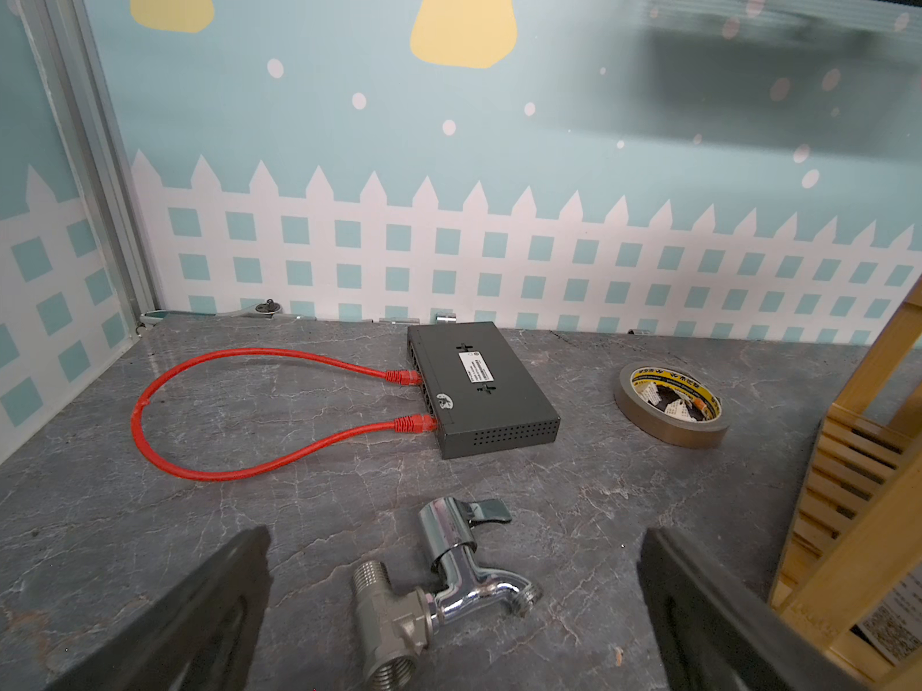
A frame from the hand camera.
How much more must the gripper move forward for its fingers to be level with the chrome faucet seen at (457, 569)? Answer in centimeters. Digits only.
7.1
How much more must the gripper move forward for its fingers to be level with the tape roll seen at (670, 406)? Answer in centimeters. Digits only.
23.4
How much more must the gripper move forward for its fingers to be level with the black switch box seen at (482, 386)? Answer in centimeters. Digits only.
22.3
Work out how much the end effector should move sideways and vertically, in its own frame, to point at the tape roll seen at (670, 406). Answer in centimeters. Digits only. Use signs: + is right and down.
(20.8, 13.2)
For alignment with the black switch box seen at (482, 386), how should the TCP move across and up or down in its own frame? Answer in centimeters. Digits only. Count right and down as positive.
(2.9, 10.3)
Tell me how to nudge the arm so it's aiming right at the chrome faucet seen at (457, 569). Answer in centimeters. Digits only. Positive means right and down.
(0.4, 11.3)
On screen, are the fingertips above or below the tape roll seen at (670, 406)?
below
